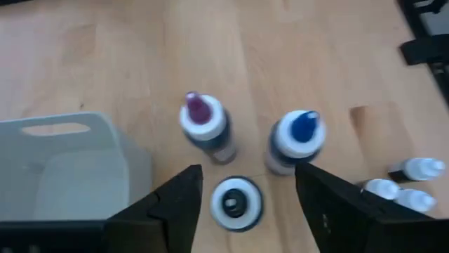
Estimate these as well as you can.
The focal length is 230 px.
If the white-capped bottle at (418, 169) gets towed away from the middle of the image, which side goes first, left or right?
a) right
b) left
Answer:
a) right
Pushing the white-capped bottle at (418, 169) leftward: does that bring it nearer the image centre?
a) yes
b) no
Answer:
a) yes
